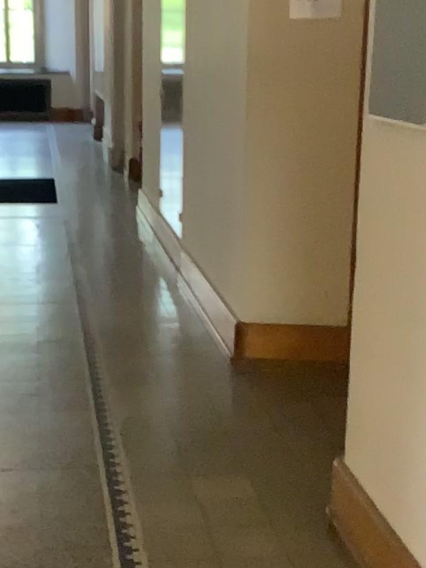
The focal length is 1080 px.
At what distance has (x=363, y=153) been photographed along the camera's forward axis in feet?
10.0

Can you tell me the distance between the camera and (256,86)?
181 inches

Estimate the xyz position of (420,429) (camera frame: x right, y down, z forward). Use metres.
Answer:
(0.49, 0.35, 2.61)

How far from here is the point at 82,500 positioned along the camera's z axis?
3418 millimetres

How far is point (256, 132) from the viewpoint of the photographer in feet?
15.2

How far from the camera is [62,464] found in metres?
3.70

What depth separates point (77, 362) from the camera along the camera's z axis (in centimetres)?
484

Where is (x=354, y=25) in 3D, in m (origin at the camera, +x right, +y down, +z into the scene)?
(0.59, -1.08, 4.59)

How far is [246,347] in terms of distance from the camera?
490 centimetres

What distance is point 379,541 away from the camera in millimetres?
2848

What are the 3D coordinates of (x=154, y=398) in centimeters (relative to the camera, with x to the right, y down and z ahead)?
(-24, 47, 439)

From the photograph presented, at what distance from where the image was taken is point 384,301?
9.62 feet
